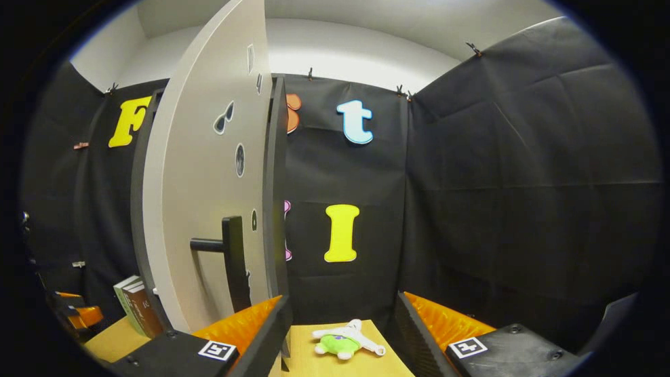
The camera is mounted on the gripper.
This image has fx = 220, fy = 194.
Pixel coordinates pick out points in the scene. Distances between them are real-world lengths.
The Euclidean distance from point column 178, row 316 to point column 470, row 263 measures 77.2 cm.
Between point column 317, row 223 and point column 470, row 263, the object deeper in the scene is point column 317, row 223.
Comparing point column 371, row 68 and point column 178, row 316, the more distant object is point column 371, row 68.
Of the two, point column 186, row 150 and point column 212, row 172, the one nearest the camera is point column 186, row 150.
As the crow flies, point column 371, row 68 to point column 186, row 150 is 121.9 cm.
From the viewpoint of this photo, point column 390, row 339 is 89.1 cm away.
